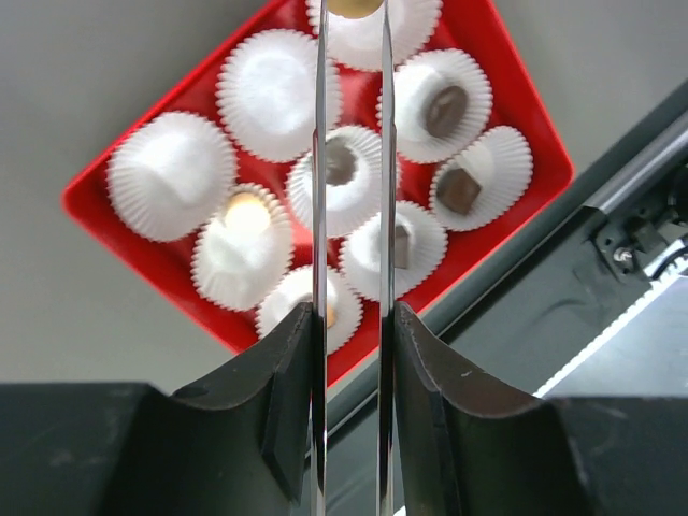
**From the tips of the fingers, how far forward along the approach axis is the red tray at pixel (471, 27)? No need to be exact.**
192 mm

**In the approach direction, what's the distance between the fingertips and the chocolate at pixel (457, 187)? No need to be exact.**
157 mm

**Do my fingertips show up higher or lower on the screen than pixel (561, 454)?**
higher

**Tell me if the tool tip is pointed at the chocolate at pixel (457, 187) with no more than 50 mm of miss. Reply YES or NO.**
NO

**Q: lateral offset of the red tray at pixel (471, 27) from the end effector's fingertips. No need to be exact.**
72 mm to the right

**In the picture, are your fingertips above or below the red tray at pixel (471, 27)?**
below

